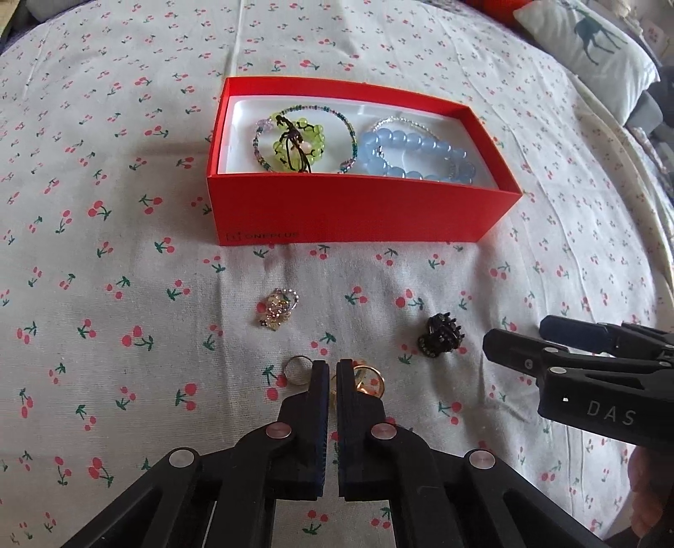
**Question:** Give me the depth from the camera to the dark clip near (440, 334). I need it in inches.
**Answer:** approximately 6.5 in

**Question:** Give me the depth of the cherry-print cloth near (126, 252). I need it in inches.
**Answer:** approximately 5.7 in

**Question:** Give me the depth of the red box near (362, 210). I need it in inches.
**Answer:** approximately 6.2 in

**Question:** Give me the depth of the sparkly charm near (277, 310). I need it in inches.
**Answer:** approximately 6.3 in

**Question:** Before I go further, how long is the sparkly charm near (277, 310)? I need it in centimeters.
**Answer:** approximately 2.4 cm

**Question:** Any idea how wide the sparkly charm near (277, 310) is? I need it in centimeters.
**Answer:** approximately 1.6 cm

